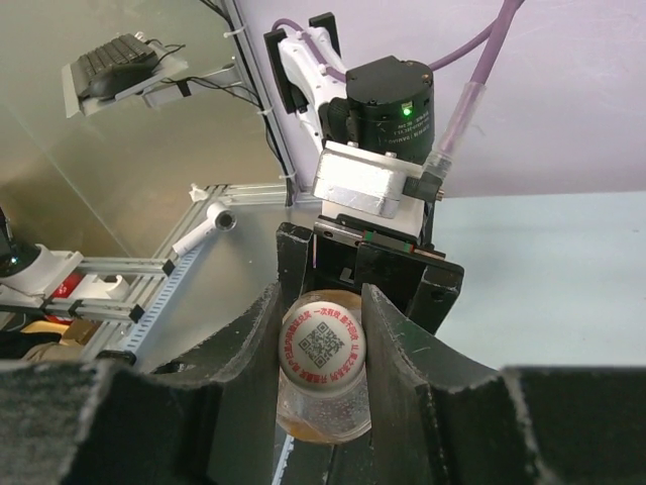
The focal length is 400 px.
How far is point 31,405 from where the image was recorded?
0.106 ft

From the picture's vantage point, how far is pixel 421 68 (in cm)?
26.5

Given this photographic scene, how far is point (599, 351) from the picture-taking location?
517 mm

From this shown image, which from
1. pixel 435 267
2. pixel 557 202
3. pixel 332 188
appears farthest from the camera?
pixel 557 202

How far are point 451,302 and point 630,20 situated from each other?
2.078ft

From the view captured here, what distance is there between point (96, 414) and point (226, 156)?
3.457 ft

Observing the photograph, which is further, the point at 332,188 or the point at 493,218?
the point at 493,218

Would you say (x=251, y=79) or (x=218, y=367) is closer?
(x=218, y=367)

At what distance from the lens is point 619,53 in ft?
2.006

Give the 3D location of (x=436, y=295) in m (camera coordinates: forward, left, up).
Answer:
(0.232, -0.064, -0.030)

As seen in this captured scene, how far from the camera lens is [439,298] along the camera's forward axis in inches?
9.11

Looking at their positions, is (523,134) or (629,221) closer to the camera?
(629,221)

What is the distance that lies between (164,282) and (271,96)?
1.462 ft

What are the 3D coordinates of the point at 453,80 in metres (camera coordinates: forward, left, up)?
(0.704, -0.227, 0.296)

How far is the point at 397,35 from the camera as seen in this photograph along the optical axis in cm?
67.8

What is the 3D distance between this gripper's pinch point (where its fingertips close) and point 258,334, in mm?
57

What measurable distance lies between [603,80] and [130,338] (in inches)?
36.92

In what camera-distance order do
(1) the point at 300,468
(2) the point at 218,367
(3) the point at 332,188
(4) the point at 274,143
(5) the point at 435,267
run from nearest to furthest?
(2) the point at 218,367, (3) the point at 332,188, (5) the point at 435,267, (1) the point at 300,468, (4) the point at 274,143

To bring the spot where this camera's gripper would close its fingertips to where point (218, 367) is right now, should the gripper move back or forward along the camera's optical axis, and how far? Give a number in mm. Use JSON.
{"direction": "back", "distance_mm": 77}

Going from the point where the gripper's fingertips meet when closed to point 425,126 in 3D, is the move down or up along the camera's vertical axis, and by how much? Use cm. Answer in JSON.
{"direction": "up", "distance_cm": 9.6}

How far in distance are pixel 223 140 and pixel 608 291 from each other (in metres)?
0.866

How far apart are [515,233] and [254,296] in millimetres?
488

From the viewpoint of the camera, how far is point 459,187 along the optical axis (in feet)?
2.803

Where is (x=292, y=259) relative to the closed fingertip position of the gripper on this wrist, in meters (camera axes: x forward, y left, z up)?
(0.105, 0.021, 0.008)

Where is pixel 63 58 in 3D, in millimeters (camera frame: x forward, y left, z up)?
(1034, 701, 496)

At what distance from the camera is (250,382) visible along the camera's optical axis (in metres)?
0.066

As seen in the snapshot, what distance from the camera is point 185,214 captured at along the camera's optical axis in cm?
100.4
